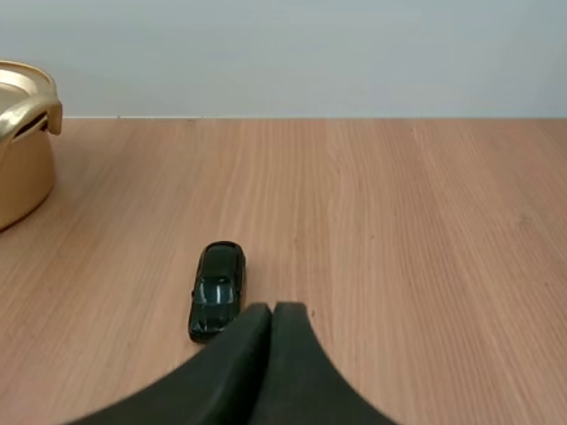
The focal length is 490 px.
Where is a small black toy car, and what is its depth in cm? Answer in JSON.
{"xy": [222, 261], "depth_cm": 28.9}
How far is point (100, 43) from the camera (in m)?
0.441
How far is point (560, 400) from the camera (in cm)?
24.2
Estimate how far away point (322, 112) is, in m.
0.489
